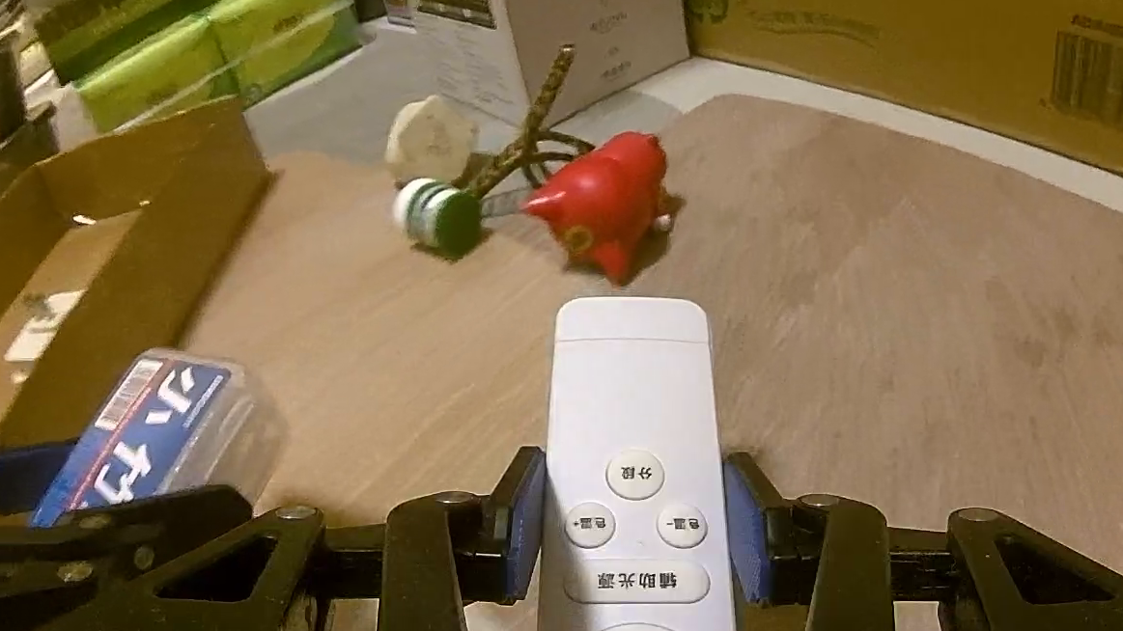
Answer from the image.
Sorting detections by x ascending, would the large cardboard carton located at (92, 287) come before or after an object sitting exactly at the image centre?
before
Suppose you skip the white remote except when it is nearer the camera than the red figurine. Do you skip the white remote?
no
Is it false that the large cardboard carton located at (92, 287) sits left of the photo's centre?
no
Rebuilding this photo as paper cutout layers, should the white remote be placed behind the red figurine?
no
